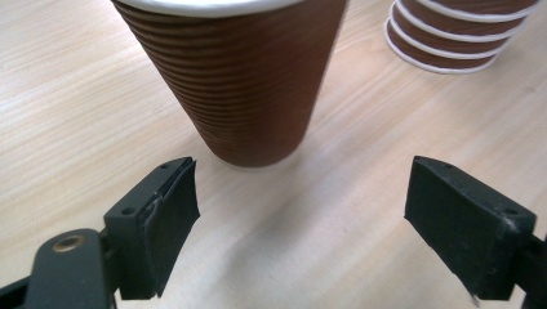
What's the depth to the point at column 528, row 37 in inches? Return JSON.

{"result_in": 8.8}

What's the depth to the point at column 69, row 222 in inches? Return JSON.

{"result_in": 6.0}

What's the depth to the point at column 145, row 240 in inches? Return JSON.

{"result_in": 2.5}

